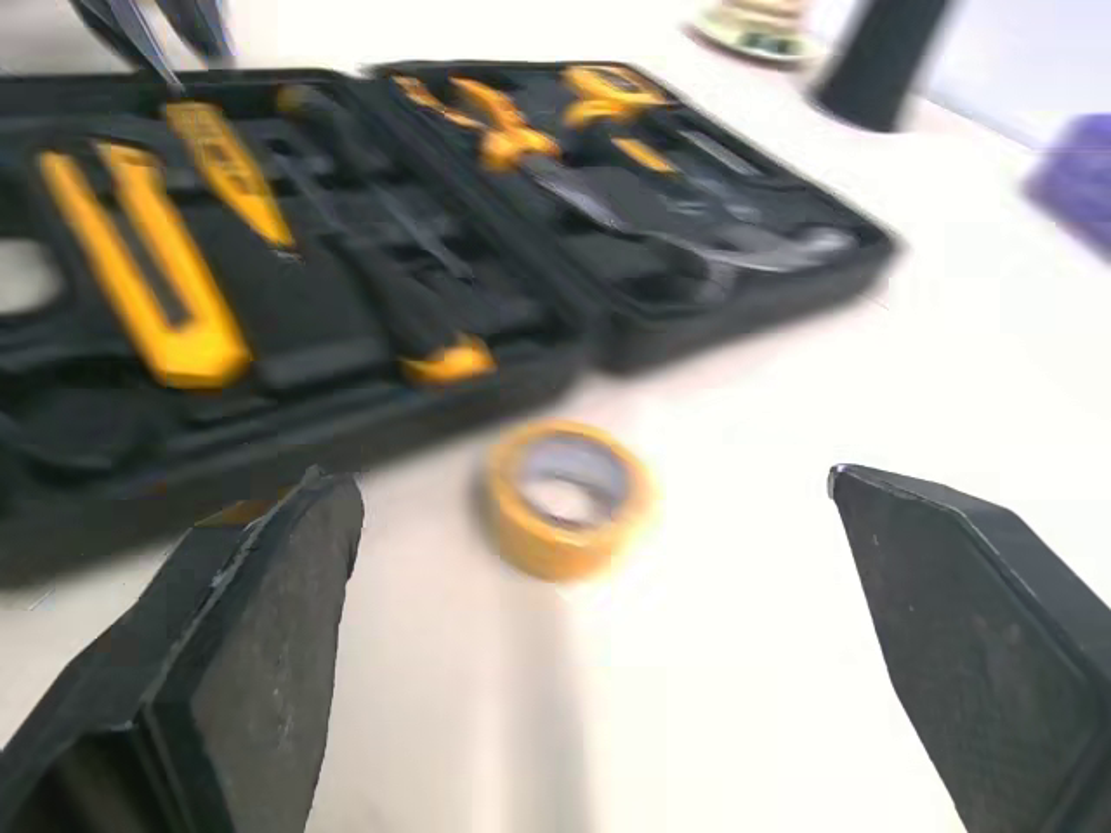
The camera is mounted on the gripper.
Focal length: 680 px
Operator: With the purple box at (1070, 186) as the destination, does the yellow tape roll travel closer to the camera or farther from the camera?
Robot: farther
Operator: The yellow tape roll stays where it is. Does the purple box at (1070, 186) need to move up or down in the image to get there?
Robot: down
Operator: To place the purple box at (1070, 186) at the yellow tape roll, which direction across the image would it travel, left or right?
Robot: left
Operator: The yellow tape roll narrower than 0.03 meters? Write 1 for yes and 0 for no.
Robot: 0
